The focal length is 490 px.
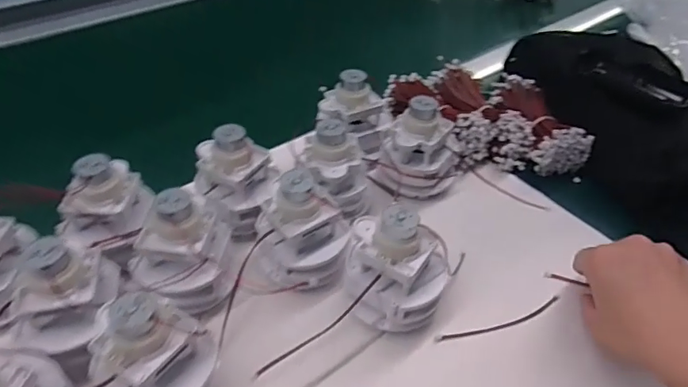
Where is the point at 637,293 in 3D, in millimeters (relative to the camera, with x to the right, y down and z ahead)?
(173, 59, 289)

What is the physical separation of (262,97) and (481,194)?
2.502ft

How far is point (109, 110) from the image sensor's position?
85.1 centimetres

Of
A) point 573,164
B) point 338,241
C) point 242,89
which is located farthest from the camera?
point 242,89

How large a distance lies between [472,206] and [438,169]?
0.157 feet

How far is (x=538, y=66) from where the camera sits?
57.4 cm

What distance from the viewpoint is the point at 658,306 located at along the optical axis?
281 millimetres

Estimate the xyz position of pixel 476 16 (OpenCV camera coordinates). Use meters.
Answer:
(0.365, -0.488, 1.351)

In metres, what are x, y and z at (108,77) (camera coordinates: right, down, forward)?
(-0.401, -0.198, 0.837)

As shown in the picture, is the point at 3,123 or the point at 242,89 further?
the point at 242,89

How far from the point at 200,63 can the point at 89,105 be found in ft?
0.753

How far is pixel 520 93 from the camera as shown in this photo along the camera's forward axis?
520mm

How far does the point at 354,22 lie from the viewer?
3.974ft

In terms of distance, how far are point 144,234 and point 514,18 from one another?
75.5cm

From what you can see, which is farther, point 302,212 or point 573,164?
point 573,164

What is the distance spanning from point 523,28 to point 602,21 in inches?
4.74

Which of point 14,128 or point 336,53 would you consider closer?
point 14,128

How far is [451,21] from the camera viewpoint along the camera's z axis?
1.347m

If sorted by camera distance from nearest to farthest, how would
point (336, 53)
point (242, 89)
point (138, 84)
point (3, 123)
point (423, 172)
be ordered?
point (423, 172), point (3, 123), point (138, 84), point (242, 89), point (336, 53)

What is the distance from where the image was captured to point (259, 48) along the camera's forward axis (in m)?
1.077

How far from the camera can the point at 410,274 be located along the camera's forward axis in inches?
12.48

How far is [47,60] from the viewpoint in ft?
2.489

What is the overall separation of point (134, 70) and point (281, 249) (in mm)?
651
